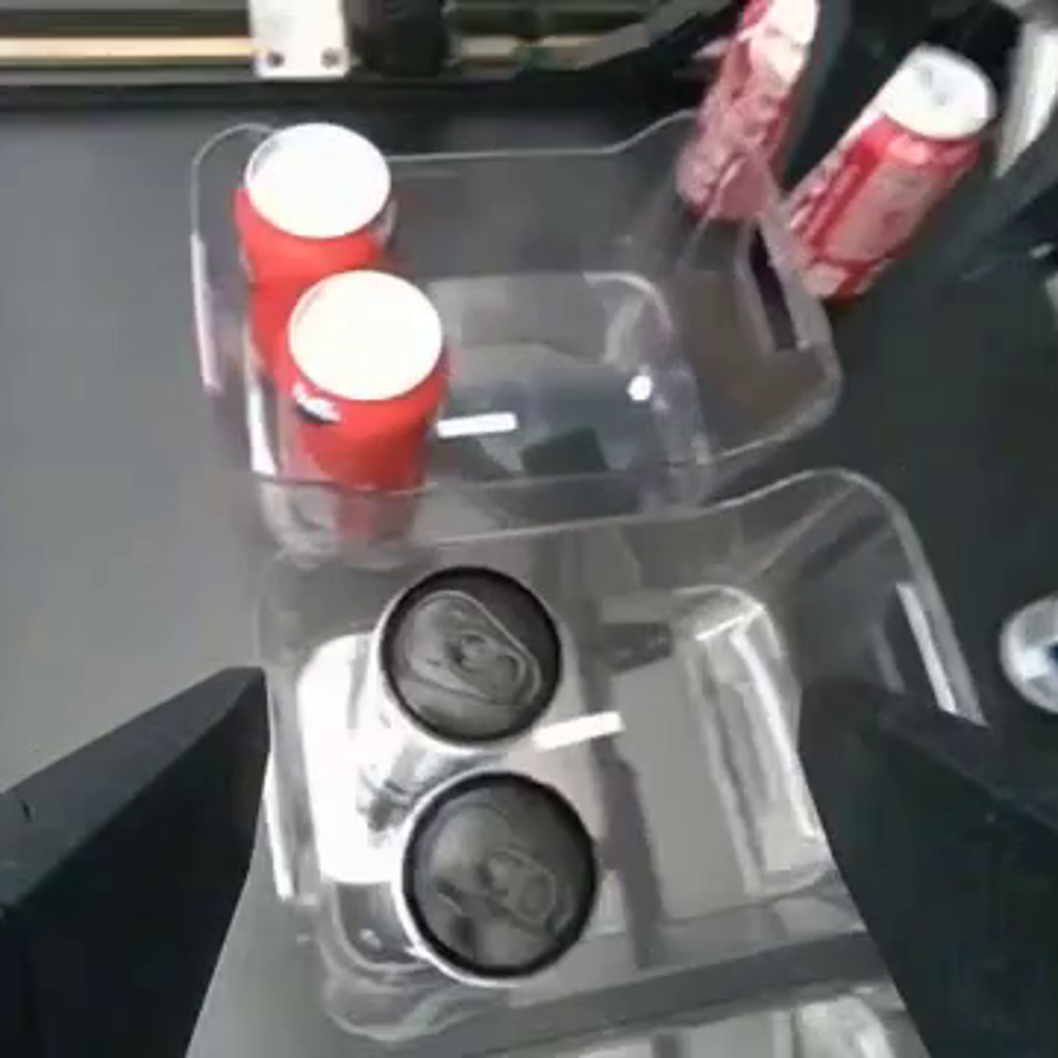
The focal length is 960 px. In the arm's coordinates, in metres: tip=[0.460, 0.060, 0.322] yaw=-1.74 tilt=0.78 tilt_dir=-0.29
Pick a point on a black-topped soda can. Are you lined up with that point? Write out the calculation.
Black-topped soda can: pixel (456, 692)
Spot straight below the gripper: (439, 858)
Offset right in the picture ~ 0.005 m
Offset up in the picture ~ 0.044 m
Picture right, in the arm's axes = (cos(yaw), sin(yaw)) = (cos(-1.74), sin(-1.74)) = (-0.168, -0.986)
Picture up, in the arm's axes = (-sin(yaw), cos(yaw)) = (0.986, -0.168)
Move = offset right * picture right + offset up * picture up = 0.005 * (-0.168, -0.986) + 0.044 * (0.986, -0.168) = (0.043, -0.012) m
Goal = tip + move = (0.460, 0.060) + (0.043, -0.012) = (0.503, 0.048) m
Length of the move = sqrt(0.043**2 + (-0.012)**2) = 0.045 m
Lined up (within 0.02 m)? 0.045 >= 0.02, so no
